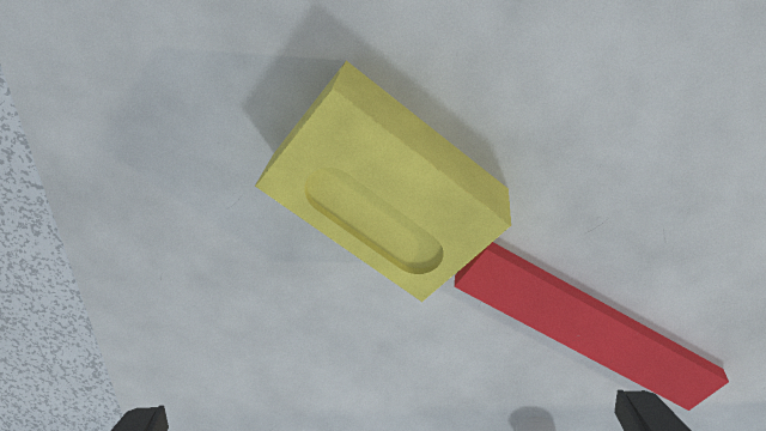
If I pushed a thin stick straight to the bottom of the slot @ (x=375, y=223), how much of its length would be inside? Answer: About 0.5 centimeters
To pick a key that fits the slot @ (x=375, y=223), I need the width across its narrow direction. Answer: About 2.8 centimeters
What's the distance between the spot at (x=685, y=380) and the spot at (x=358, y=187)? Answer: About 23.8 centimeters
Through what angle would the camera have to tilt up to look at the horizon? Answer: About 56 degrees
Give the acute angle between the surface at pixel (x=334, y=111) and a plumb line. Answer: About 90 degrees
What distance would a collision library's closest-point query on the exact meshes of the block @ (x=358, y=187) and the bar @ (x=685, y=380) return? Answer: About 1.4 centimeters
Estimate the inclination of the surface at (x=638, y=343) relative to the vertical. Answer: About 90 degrees
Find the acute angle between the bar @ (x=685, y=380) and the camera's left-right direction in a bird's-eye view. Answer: About 29 degrees
